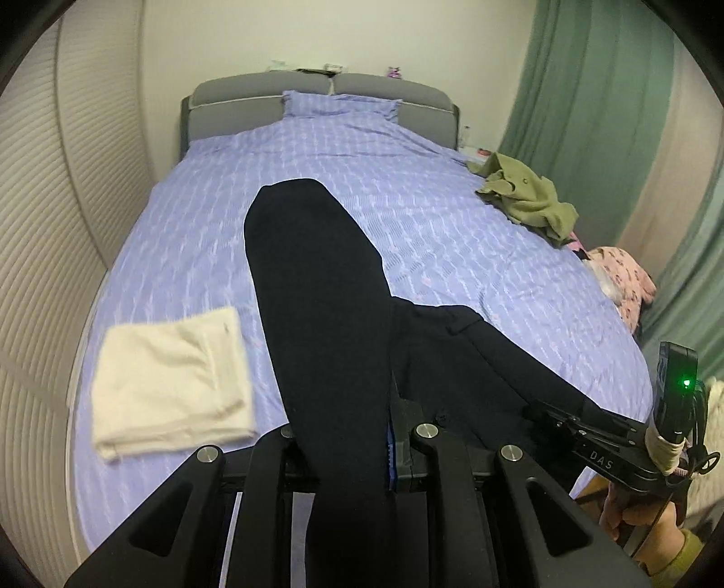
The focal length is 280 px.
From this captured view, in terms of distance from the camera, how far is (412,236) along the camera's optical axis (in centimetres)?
74.4

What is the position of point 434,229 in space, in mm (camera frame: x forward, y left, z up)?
(788, -225, 230)

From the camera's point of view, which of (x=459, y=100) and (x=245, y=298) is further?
(x=459, y=100)

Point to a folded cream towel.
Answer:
(174, 384)

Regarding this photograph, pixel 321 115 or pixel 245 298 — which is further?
pixel 321 115

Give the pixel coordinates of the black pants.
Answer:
(326, 289)

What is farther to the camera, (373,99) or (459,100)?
(459,100)

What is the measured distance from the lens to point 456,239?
78.5 cm

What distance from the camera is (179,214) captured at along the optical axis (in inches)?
27.88

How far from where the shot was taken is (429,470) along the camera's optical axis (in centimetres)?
6.5

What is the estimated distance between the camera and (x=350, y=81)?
134.0 centimetres

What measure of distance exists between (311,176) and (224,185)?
32.3 centimetres

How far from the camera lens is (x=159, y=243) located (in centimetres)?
61.1

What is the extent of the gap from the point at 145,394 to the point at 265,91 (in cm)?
167.3

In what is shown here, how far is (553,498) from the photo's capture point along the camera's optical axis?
4.3cm

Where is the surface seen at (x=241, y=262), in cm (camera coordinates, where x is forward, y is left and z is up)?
(59.3, 26.8, 10.3)

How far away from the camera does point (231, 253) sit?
0.609m

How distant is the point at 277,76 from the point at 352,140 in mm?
759

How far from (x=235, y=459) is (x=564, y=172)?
2.256m

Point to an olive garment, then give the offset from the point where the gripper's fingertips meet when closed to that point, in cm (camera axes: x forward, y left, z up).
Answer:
(525,199), offset (82.0, -69.5, 48.5)
